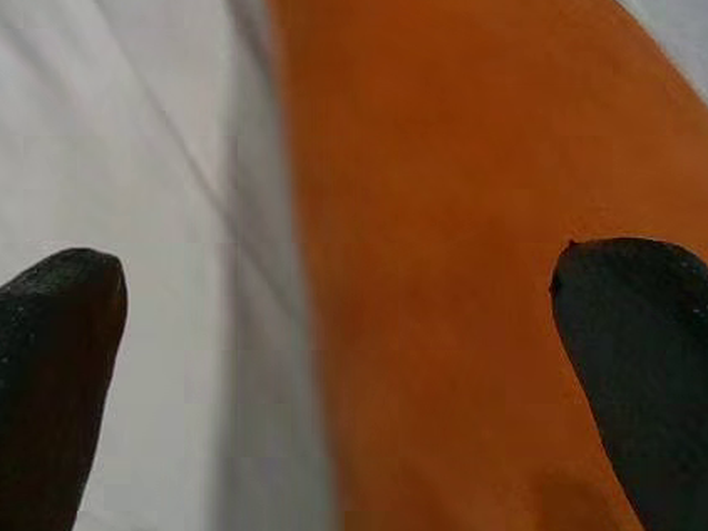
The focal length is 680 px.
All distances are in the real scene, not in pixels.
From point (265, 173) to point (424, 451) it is 0.19 m.
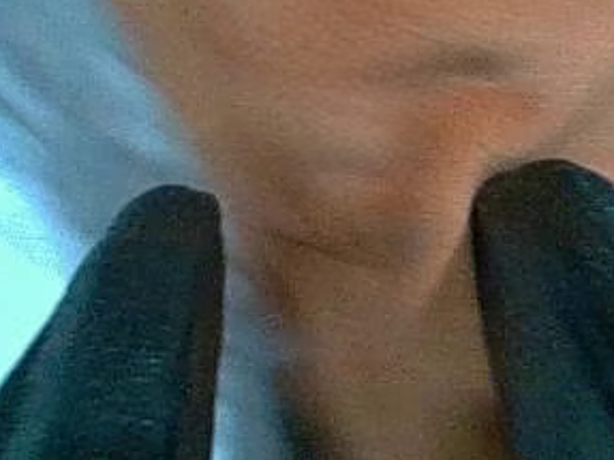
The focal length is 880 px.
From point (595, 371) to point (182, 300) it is 0.03 m.
